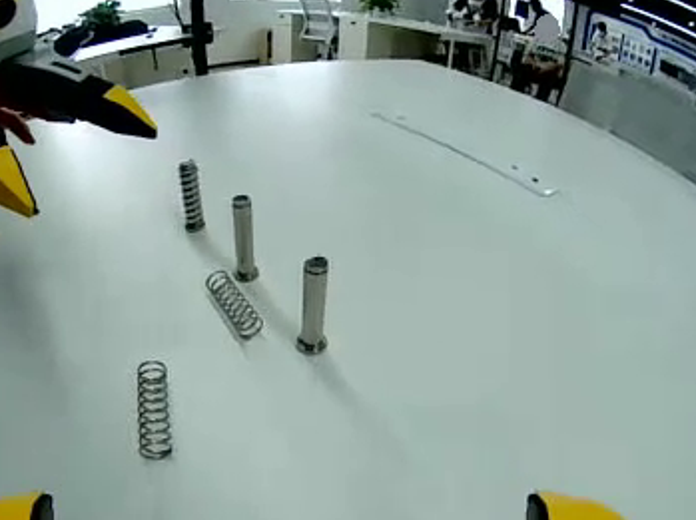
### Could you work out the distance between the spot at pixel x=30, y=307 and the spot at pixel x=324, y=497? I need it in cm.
23.2 centimetres

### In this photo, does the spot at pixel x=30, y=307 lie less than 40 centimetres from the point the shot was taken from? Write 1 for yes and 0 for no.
1

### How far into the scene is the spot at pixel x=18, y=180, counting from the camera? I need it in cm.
16.3 centimetres

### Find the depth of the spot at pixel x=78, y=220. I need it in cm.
32.1 centimetres

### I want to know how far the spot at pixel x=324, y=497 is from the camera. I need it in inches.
6.3 inches

